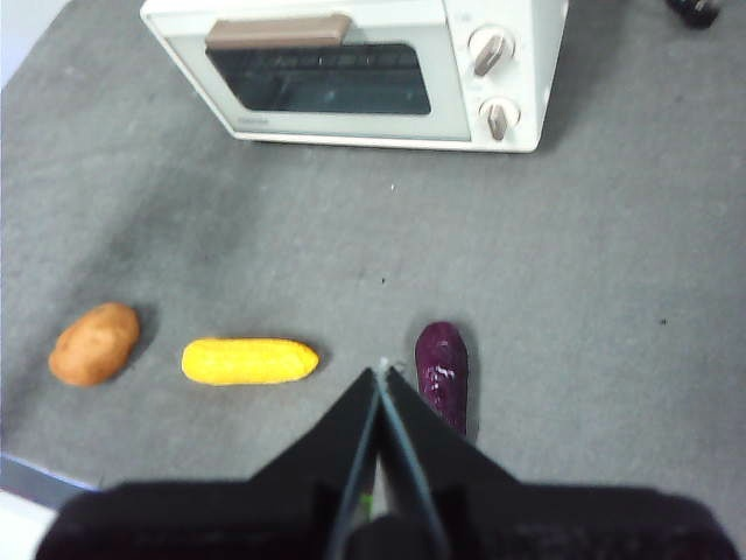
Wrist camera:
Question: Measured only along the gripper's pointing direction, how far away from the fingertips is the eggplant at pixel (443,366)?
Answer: Still 25 cm.

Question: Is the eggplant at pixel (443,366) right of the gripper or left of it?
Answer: From what I can see, right.

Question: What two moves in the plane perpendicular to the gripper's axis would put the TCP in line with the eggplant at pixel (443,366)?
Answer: You'd move 5 cm right and 15 cm down.

